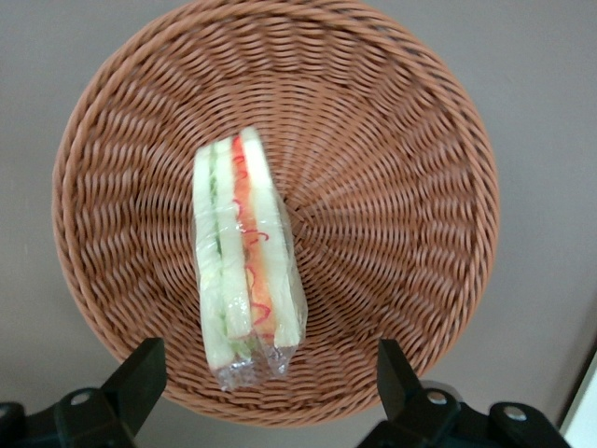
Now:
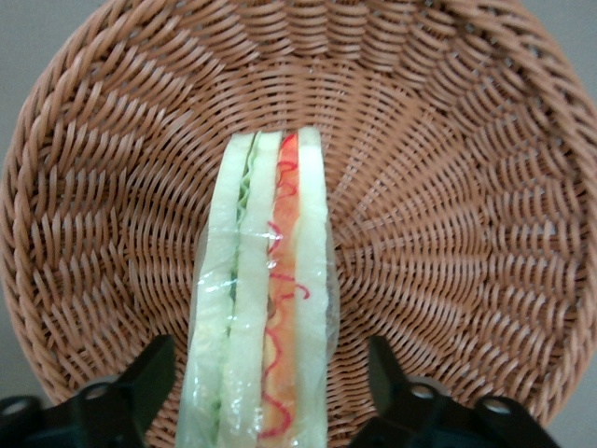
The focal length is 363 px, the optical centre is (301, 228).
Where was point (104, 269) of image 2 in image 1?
[137, 273]
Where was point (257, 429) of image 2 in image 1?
[250, 321]
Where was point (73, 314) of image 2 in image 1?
[125, 308]
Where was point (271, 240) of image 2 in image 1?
[237, 210]
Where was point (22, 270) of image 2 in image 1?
[83, 283]
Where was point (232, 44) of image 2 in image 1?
[178, 85]
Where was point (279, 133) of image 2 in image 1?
[229, 138]
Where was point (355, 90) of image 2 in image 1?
[276, 90]
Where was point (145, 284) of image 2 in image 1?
[170, 276]
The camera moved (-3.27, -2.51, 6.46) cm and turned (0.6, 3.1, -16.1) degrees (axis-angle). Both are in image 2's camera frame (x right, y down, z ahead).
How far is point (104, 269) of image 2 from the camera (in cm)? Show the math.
In image 1: (137, 273)
Lens distortion: small
Corrected for the turn = (137, 273) rotated by (-0.6, -3.1, 16.1) degrees = (106, 227)
Shift in y = 227 - 269 = -42 px
Pixels from centre = 227 - 228 = -1 px
Depth = (focal length * move down - pixels from centre * move ahead) / shift = (363 * (-2.51) - (-1) * 6.46) / (-42) = (-911.13 - (-6.46)) / (-42) = -904.67 / (-42) = 21.5 cm
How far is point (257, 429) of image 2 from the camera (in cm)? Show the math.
In image 1: (250, 321)
Lens distortion: small
Corrected for the turn = (250, 321) rotated by (-0.6, -3.1, 16.1) degrees = (205, 305)
Shift in y = 305 - 429 = -124 px
Pixels from centre = 305 - 228 = 77 px
Depth = (focal length * move down - pixels from centre * move ahead) / shift = (363 * (-2.51) - 77 * 6.46) / (-124) = (-911.13 - 497.42) / (-124) = -1408.55 / (-124) = 11.4 cm
